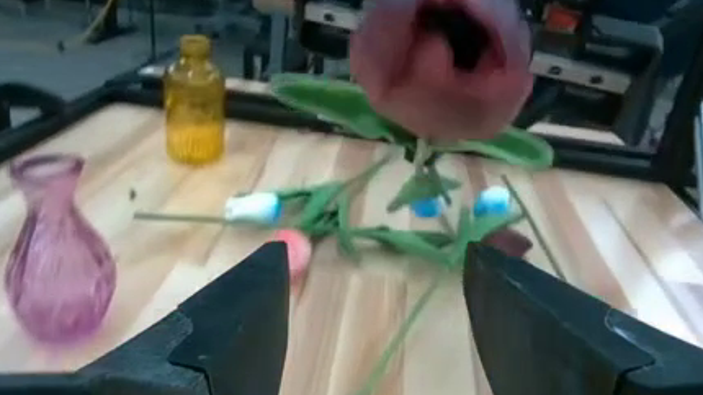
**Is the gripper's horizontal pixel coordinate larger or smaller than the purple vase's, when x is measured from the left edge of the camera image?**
Larger

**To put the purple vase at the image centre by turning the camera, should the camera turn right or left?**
Left

